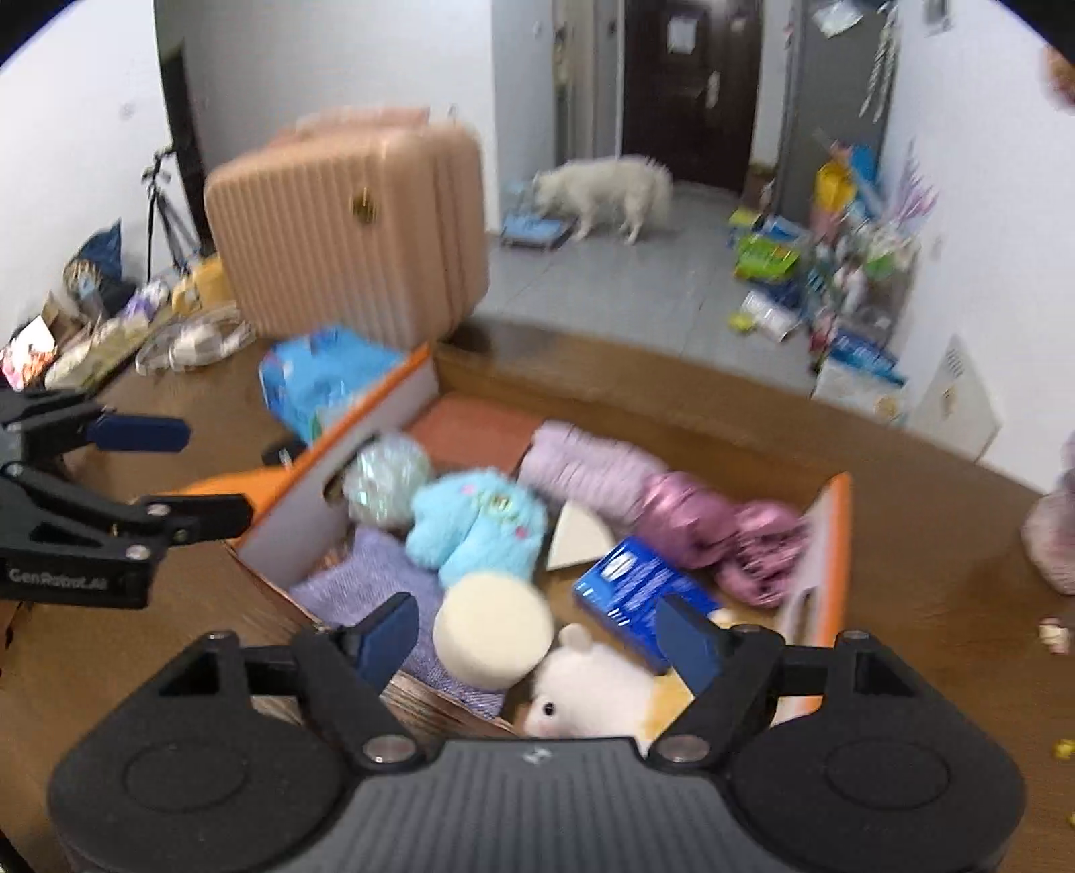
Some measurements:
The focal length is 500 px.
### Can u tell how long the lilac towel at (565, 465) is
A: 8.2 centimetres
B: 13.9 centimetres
A: 8.2 centimetres

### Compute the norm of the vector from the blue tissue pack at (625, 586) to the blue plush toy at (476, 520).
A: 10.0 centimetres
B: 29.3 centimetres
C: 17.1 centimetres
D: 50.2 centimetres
A: 10.0 centimetres

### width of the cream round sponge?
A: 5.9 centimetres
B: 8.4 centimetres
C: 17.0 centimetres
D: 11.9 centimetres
A: 5.9 centimetres

